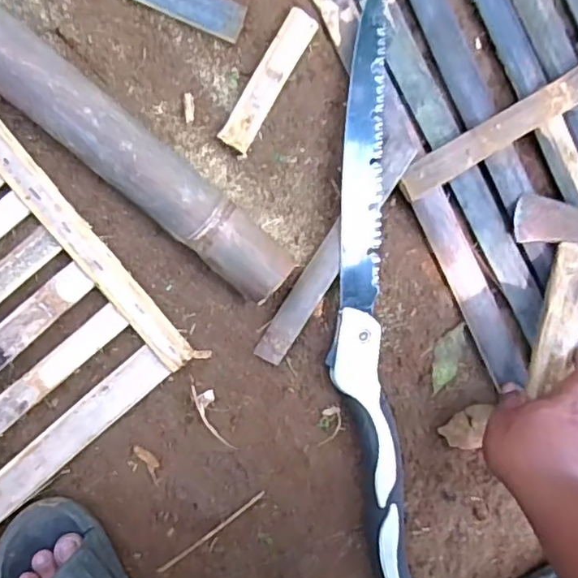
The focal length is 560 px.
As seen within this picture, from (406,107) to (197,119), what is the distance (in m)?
0.192

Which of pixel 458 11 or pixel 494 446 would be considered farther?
pixel 458 11

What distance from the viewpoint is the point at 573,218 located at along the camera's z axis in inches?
23.44

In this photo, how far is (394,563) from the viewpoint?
0.556m

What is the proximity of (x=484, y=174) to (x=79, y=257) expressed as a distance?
386 mm

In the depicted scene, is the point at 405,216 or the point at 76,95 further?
the point at 405,216

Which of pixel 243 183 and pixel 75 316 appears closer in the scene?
pixel 75 316

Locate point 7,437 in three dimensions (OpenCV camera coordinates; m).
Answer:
(-0.258, 0.136, 0.460)

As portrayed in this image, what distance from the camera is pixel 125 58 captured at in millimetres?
501

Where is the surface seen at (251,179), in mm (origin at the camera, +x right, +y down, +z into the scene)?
(-42, -99, 534)

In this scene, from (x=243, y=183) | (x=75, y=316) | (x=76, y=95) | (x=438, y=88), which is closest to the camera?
(x=76, y=95)

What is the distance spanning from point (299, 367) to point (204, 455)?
0.125 metres

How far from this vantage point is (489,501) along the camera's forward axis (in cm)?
60.7

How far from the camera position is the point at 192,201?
0.468m

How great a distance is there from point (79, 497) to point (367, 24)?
0.497 meters

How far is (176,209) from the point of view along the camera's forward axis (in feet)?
1.530

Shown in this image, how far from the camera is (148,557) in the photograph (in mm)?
505

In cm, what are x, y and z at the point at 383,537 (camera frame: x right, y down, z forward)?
(8.5, 24.1, 55.4)

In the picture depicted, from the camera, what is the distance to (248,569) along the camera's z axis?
1.777 feet

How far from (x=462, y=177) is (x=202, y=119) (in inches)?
9.82

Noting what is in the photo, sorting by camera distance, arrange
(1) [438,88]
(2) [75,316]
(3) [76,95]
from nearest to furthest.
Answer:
1. (3) [76,95]
2. (2) [75,316]
3. (1) [438,88]

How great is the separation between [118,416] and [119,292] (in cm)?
11.6

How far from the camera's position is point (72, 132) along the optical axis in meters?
0.444
